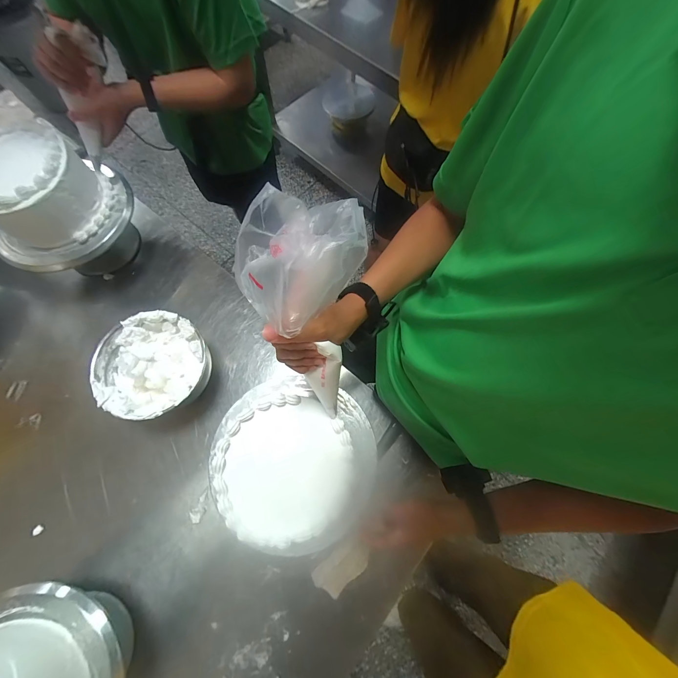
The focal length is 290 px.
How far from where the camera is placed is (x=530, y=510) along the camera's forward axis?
0.392 meters

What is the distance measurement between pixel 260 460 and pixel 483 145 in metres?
0.487

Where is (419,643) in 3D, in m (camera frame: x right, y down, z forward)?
(0.213, 0.802, 0.776)

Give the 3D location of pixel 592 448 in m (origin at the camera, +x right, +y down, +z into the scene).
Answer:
(0.225, 0.098, 0.262)

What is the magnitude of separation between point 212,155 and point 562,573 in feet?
4.357

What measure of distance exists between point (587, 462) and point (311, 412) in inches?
12.75

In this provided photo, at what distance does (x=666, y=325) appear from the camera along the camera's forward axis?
0.599 feet

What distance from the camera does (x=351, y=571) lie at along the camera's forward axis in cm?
54.5

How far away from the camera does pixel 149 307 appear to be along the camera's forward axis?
73.1cm

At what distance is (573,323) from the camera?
229 mm

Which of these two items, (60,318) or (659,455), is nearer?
(659,455)

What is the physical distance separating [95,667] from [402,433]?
23.12 inches

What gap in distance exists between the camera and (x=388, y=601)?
0.557m

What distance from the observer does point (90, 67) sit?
550 millimetres

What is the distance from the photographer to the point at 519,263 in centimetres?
25.8

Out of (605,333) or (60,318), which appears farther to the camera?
(60,318)

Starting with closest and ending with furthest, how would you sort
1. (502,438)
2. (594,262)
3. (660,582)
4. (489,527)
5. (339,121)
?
(594,262), (502,438), (489,527), (660,582), (339,121)

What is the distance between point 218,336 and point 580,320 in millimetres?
662

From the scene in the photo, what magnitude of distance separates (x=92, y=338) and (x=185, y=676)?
2.240 ft

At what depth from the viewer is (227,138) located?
2.566 feet

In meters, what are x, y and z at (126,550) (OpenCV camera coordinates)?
(-0.415, 0.412, 0.574)

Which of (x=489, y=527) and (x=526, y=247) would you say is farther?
(x=489, y=527)

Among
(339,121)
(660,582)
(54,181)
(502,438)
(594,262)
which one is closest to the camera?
(594,262)
